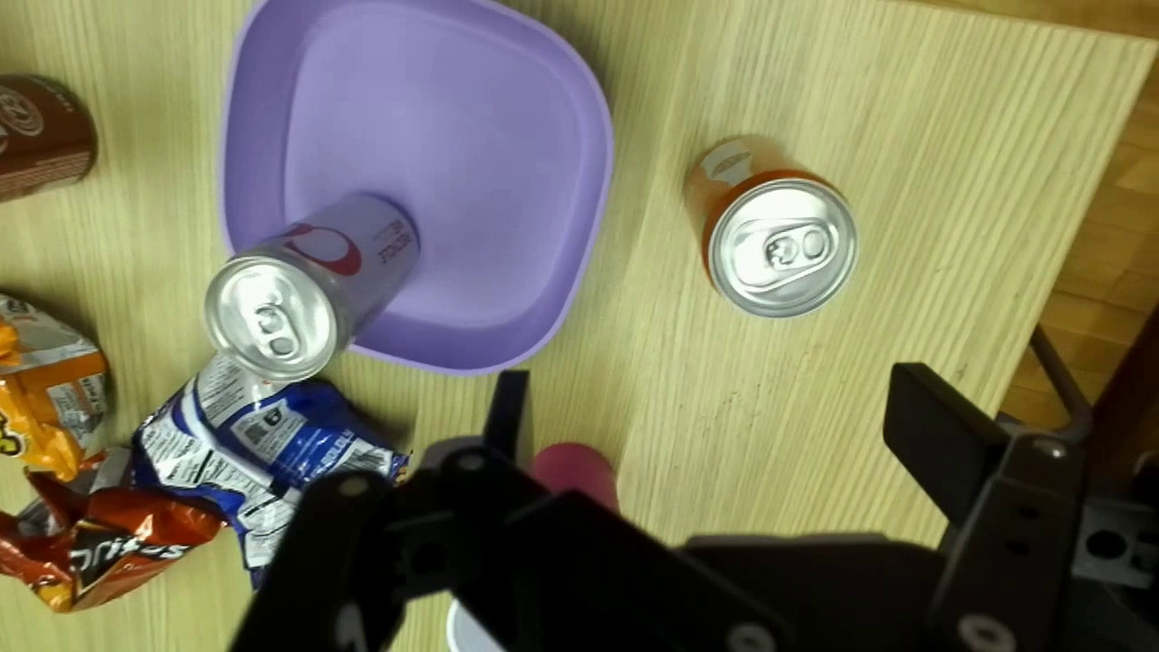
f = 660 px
> If you push the lid at [782, 243] toward the centre of the photo, on which side of it are you, left or right?
right
> To drag the lid at [782, 243] toward the centre of the photo, which way should it be pulled, right or left?
left
> Does the blue snack bag at [243, 437] come after or before the image centre in a left-to-right scan?
before
